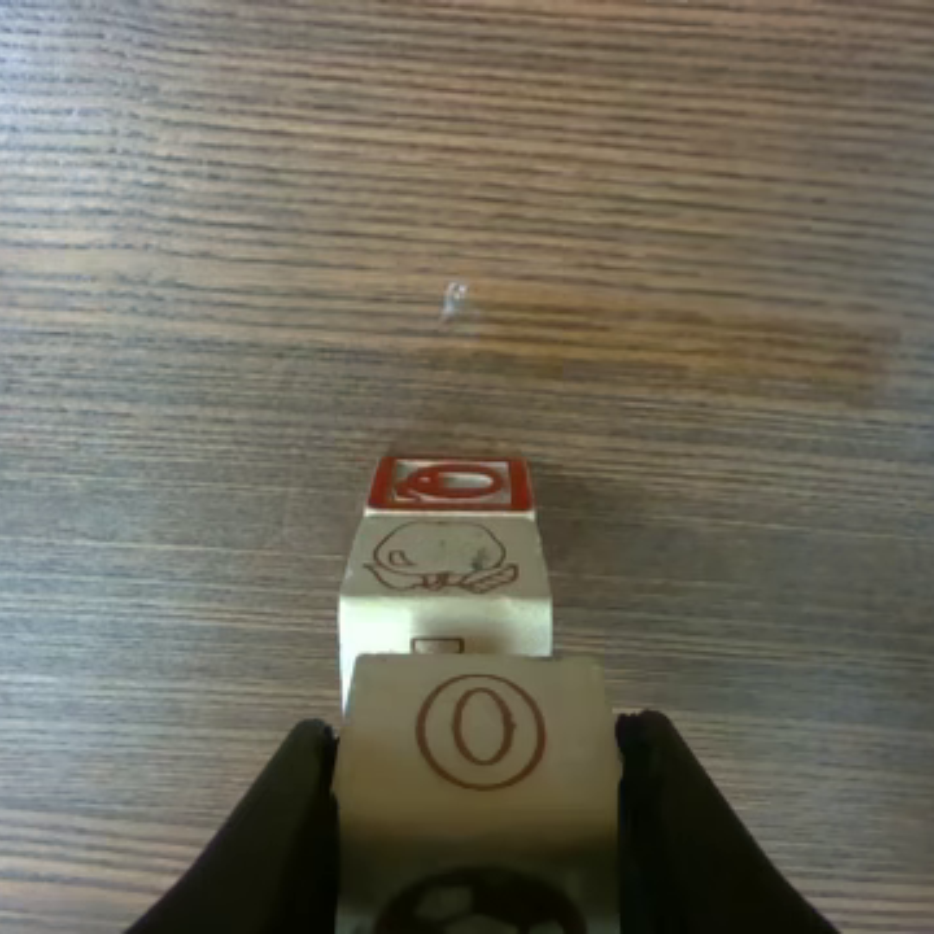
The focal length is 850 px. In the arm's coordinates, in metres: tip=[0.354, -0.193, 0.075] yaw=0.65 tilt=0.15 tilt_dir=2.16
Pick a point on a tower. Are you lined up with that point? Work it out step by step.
Tower: pixel (450, 556)
Where the gripper would land: (476, 766)
Error right in the image ~ -0.005 m
Error up in the image ~ 0.009 m
Image right, in the arm's axes = (cos(yaw), sin(yaw)) = (cos(0.65), sin(0.65)) = (0.796, 0.605)
Image up, in the arm's axes = (-sin(yaw), cos(yaw)) = (-0.605, 0.796)
Move = error right * image right + error up * image up = -0.005 * (0.796, 0.605) + 0.009 * (-0.605, 0.796) = (-0.009, 0.004) m
Goal = tip + move = (0.354, -0.193) + (-0.009, 0.004) = (0.345, -0.189) m
Distance to move = sqrt((-0.009)**2 + 0.004**2) = 0.010 m
Lined up (within 0.02 m)? 0.010 < 0.02, so yes
